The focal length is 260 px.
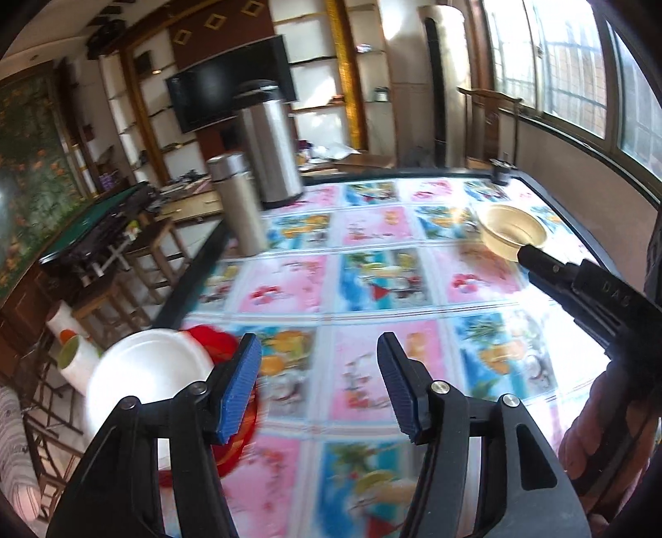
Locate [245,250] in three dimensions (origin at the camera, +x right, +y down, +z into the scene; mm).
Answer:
(-135, -38, 462)

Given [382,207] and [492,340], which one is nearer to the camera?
[492,340]

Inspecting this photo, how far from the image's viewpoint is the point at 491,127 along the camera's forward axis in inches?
46.88

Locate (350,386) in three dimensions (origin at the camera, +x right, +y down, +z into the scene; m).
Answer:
(0.035, 0.124, 0.254)

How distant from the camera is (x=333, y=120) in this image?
2135 millimetres

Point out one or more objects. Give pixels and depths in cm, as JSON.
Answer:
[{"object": "patterned tablecloth", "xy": [372, 290], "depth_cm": 35.1}, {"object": "white bowl", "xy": [144, 372], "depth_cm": 22.6}, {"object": "beige bowl", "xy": [512, 232], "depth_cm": 38.3}, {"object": "red dish", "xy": [215, 343], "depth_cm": 27.9}, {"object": "slim steel flask", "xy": [241, 202], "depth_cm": 40.3}, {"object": "large steel dispenser", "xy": [269, 145], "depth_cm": 52.0}]

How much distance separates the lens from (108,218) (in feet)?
3.972

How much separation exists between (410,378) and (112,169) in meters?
3.861

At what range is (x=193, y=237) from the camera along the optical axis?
87.20 inches

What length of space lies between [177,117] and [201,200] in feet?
3.220

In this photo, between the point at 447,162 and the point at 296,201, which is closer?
the point at 296,201

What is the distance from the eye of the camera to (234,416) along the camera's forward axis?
76mm

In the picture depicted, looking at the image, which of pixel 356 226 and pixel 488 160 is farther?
pixel 488 160

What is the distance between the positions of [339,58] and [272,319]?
2.351 meters

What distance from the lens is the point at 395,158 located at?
83.07 inches

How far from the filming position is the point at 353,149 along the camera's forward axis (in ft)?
7.227

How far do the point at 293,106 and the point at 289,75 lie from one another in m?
0.345

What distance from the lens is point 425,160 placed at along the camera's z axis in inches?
85.75
